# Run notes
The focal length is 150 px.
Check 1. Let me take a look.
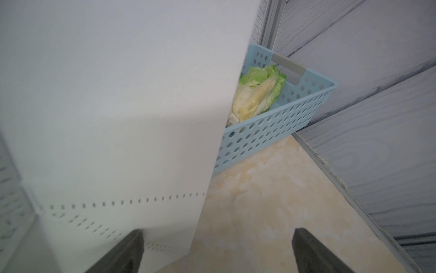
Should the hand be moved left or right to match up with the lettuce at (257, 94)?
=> right
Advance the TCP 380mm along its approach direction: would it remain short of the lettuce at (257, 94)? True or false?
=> false
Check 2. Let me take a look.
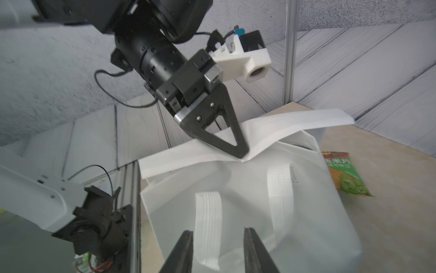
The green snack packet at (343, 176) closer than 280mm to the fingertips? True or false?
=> false
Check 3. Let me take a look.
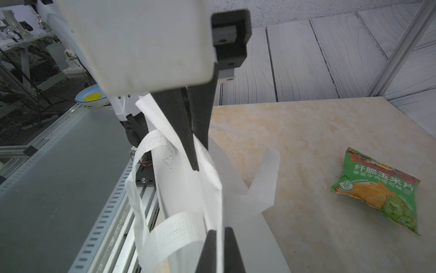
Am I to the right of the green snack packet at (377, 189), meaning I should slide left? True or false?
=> false
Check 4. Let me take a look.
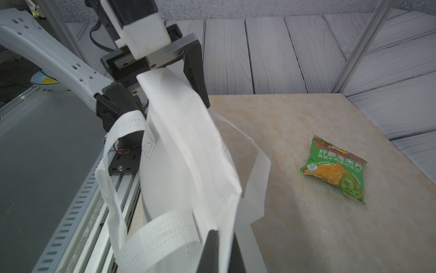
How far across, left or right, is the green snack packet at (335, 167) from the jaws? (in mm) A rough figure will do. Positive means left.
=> -261
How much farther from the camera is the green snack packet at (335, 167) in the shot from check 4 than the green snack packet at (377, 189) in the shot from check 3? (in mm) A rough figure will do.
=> 52
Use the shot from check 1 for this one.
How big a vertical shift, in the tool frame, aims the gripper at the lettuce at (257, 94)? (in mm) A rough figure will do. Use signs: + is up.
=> 51
